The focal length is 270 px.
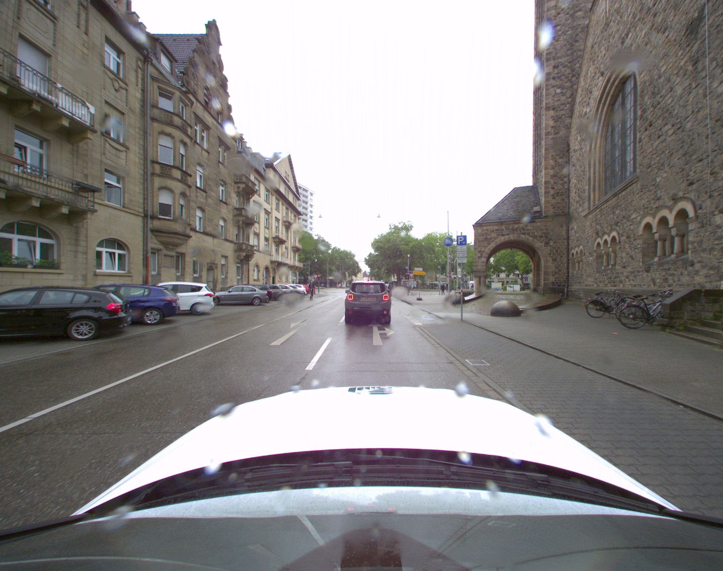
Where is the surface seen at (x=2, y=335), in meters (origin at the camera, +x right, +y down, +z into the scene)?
(-8.96, 1.24, 6.66)

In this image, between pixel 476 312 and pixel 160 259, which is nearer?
pixel 476 312

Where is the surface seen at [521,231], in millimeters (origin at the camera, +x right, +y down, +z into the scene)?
(13125, -4394, 22971)

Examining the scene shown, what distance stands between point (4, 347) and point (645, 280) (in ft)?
67.6

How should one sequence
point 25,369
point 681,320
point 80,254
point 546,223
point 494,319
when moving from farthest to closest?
point 546,223
point 80,254
point 494,319
point 681,320
point 25,369

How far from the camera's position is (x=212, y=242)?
24.5 metres

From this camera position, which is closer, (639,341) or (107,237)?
(639,341)

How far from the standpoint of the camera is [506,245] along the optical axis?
28.1 metres

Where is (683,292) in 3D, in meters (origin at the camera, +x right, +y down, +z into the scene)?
(8.70, 0.23, 7.42)

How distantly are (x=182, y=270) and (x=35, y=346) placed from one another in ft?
50.4

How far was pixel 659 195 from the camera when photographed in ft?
32.9

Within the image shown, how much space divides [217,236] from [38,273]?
14.6m

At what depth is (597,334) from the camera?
7.46 meters

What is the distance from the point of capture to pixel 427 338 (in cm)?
765

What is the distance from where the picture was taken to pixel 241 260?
30446mm

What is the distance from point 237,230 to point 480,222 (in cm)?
2500

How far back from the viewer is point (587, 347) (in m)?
6.17

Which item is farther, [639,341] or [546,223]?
[546,223]

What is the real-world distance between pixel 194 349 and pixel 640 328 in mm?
12827

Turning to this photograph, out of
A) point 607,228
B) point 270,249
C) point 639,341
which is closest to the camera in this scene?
point 639,341

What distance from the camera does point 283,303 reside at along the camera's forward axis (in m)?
22.6

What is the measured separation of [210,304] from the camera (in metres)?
13.4

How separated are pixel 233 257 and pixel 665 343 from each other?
101 ft
